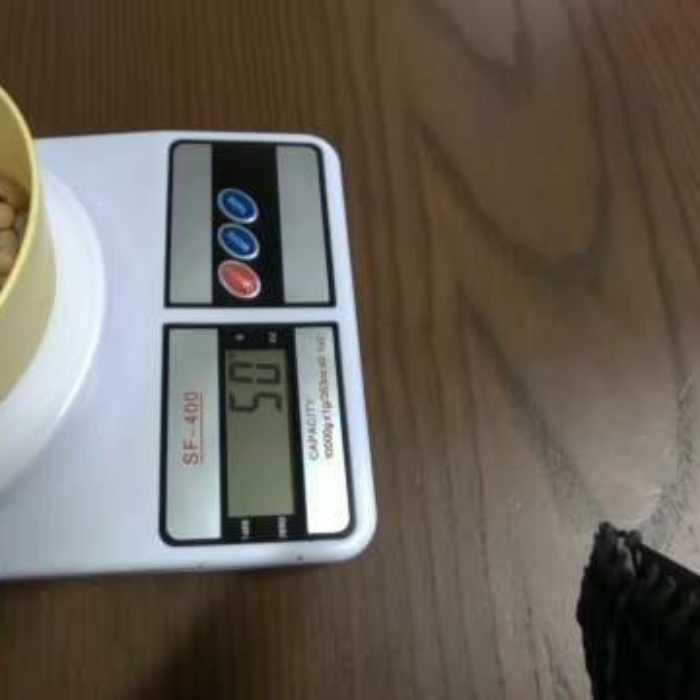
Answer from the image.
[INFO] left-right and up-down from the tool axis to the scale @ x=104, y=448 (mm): 54 left, 35 down
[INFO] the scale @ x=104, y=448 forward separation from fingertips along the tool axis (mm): 82
